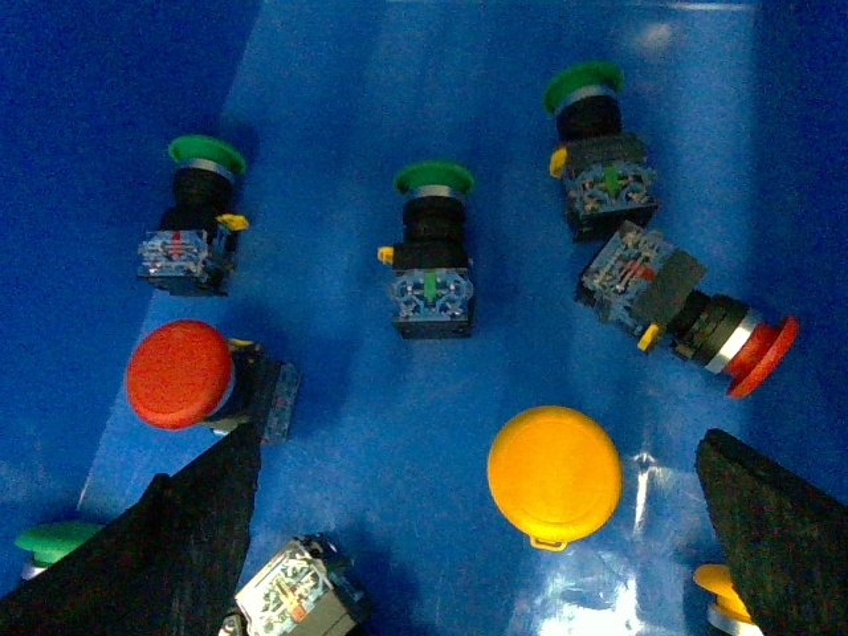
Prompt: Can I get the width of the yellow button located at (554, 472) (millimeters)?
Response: It's about 36 millimeters across.

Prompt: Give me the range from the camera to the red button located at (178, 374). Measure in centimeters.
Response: Roughly 17.3 centimeters from the viewpoint.

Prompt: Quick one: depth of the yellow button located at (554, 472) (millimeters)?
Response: Close to 142 millimeters.

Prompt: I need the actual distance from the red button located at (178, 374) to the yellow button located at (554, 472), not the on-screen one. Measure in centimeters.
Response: Roughly 12.2 centimeters.

